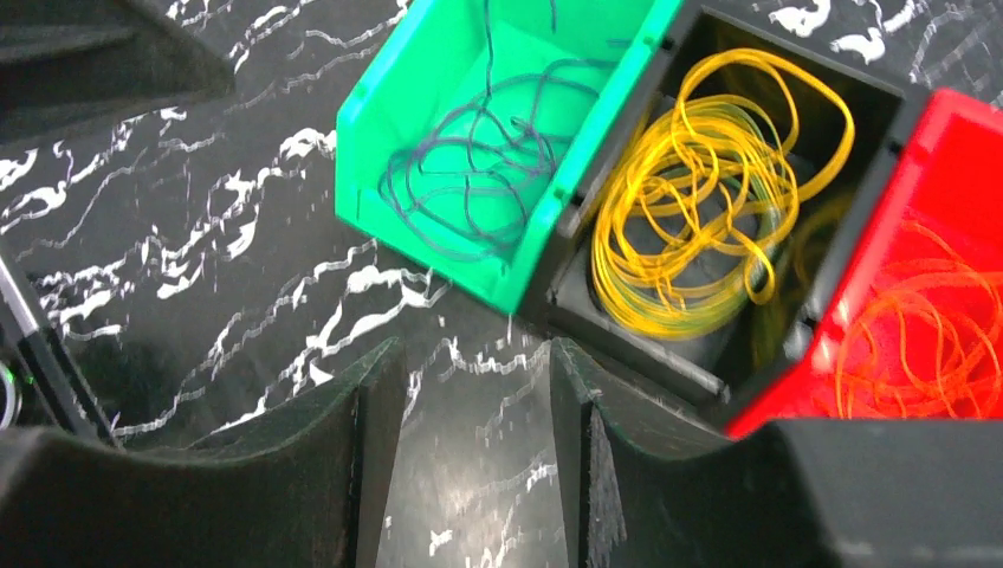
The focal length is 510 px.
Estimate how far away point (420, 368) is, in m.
0.308
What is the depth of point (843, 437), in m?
0.033
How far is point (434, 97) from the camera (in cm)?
31.4
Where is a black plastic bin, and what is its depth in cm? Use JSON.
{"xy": [778, 326], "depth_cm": 22.9}
